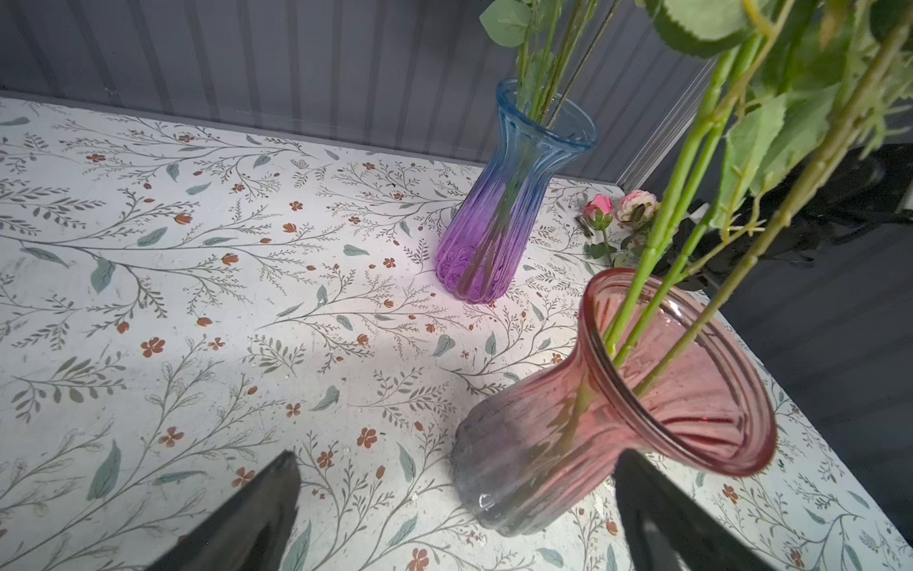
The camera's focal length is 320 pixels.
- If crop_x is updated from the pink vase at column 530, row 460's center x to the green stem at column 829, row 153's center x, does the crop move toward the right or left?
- right
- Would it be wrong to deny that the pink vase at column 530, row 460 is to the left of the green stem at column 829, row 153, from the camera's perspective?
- yes
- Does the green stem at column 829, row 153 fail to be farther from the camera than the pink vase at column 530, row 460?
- yes
